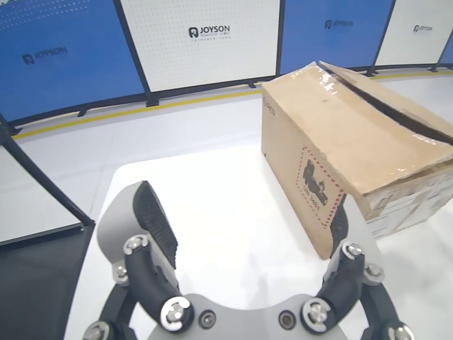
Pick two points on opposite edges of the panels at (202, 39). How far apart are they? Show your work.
Actual span ≈ 150.1 cm
Endpoints: (127, 39), (280, 39)
Apparent span = 280 − 127 = 153 px
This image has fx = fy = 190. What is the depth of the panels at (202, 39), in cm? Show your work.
Distance = focal length × actual span ÷ apparent span = 190 × 150.1 ÷ 153 = 186.4 cm
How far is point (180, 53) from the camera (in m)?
1.839
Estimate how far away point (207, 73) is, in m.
2.043
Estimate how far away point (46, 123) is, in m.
1.854
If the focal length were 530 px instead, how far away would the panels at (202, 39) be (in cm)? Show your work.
Distance = focal length × actual span ÷ apparent span = 530 × 150.1 ÷ 153 = 520.0 cm
